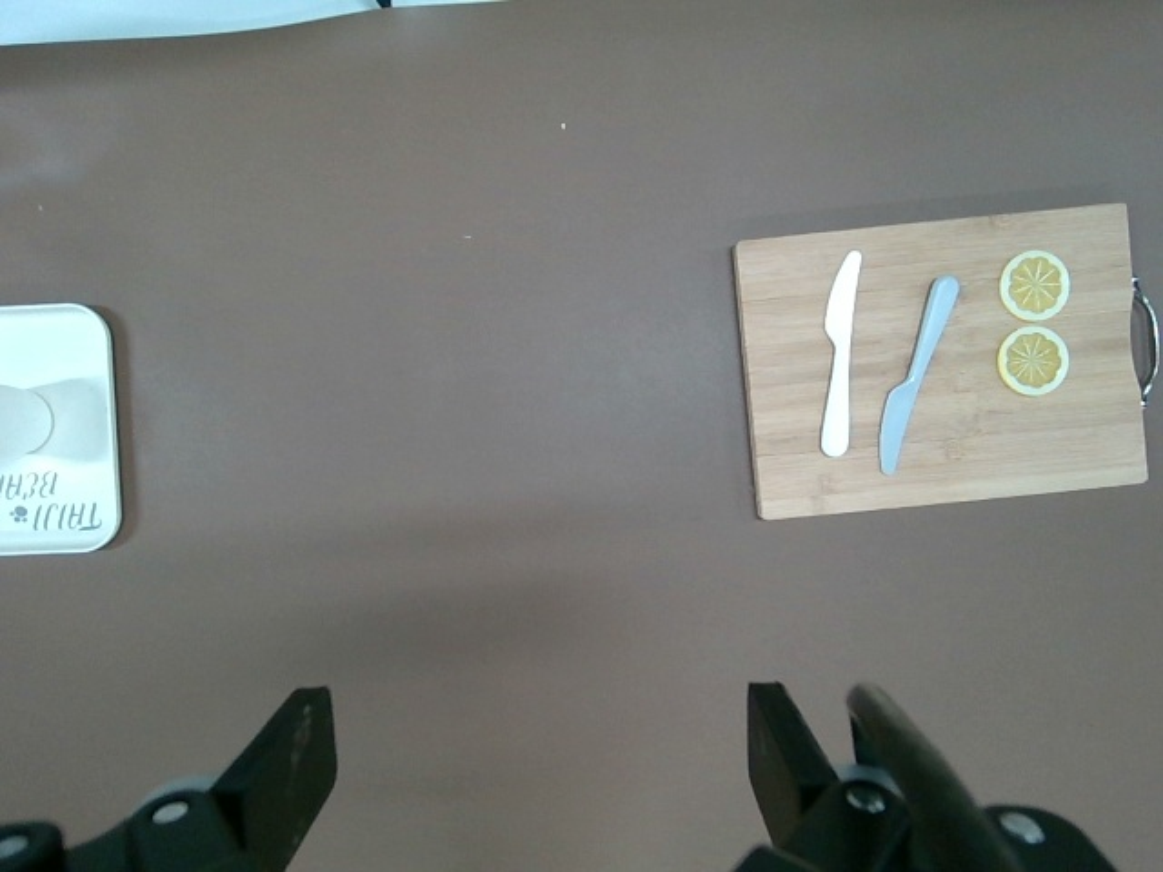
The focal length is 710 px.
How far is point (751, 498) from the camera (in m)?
0.615
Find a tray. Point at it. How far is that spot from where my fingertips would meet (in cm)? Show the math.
Where the fingertips would meet: at (539, 694), depth ≈ 16.4 cm
Tray: at (73, 500), depth ≈ 62.4 cm
Ahead = object depth - fingertip depth = 62.4 - 16.4 = 46.0 cm
Right of the fingertips ≈ -44.8 cm
Down from the fingertips ≈ -0.5 cm
Total distance = √(ahead² + right² + down²) = √(46.0² + (-44.8)² + (-0.5)²) = 64.2 cm
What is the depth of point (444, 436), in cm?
62.0
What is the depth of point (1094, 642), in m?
0.609
